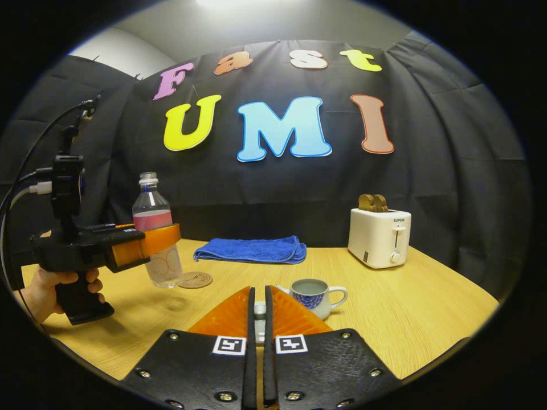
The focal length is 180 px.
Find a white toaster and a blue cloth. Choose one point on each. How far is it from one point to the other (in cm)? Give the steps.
White toaster: pixel (379, 228), depth ≈ 37.0 cm
Blue cloth: pixel (265, 251), depth ≈ 55.0 cm
Offset in the image plane ≈ 28.7 cm
Depth offset = 55.0 − 37.0 = 18.0 cm
Distance = √(offset in the image plane² + depth offset²) = √(28.7² + 18.0²) = 33.9 cm
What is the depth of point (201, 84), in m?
0.705
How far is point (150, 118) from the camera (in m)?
0.746
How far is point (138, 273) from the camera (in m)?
0.390
